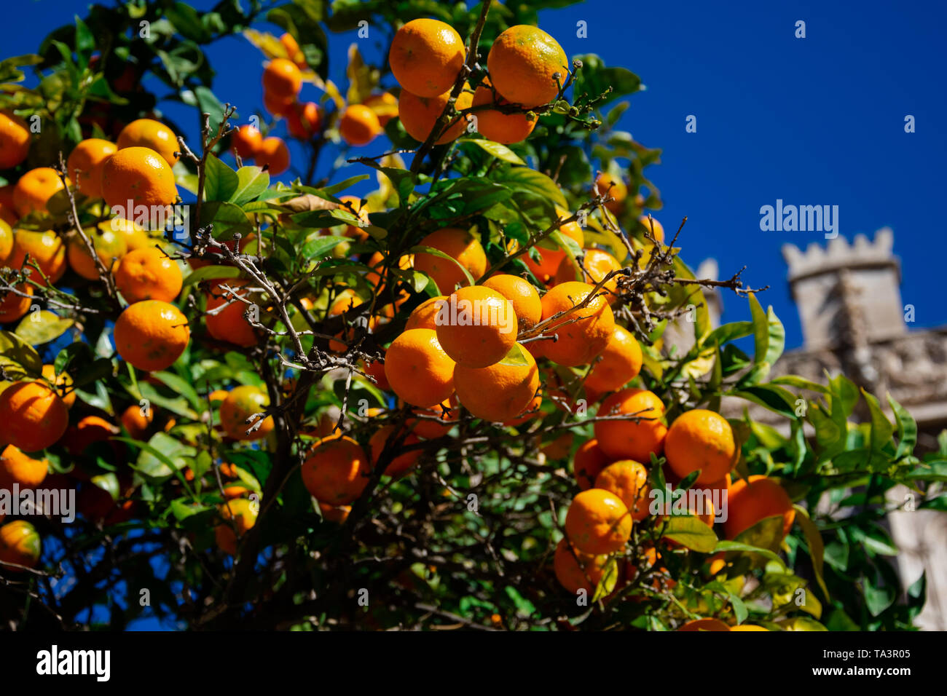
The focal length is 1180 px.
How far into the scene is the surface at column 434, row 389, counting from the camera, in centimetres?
Looks like 90.5cm.
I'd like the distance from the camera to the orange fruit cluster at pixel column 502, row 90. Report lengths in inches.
It's 38.0in away.
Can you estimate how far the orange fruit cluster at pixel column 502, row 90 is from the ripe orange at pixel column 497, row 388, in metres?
Best guess: 0.254m.
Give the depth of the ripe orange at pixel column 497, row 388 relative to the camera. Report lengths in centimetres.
88.4cm, roughly.
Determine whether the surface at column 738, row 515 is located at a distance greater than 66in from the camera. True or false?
false
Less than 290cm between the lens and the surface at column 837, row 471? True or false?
true
